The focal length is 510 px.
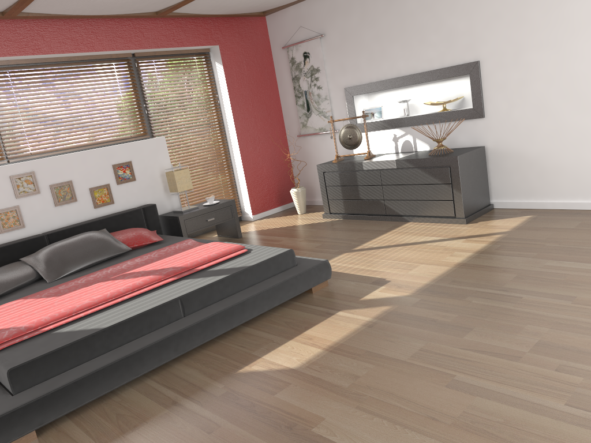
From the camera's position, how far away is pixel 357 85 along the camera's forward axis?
222 inches

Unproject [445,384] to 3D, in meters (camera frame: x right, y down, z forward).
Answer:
(0.63, 0.69, 2.16)

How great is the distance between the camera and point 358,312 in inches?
120

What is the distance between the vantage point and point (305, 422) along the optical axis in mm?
2072

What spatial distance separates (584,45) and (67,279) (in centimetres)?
434

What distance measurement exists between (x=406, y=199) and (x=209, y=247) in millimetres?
2070

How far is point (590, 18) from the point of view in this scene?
154 inches

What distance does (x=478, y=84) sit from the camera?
15.3 feet

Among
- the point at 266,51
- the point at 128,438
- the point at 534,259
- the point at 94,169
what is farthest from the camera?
the point at 266,51

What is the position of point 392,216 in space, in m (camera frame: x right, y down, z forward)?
(0.96, -0.05, 5.08)

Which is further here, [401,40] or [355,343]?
[401,40]

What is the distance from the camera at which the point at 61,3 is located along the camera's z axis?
400cm

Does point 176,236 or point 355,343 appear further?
point 176,236

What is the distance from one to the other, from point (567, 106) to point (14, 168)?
15.3 ft

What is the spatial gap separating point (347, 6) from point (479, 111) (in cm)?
187

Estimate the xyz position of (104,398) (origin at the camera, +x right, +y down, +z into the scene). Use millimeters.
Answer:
(-954, 887, 2559)

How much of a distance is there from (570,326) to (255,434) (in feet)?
5.14

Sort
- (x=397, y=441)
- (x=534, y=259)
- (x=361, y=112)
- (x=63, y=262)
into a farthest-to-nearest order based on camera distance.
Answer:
(x=361, y=112) → (x=63, y=262) → (x=534, y=259) → (x=397, y=441)

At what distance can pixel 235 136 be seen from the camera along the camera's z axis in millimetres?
6141

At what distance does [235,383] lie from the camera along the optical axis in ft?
8.14

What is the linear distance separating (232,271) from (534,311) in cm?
175

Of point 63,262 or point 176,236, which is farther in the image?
point 176,236

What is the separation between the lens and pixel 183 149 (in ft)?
19.1
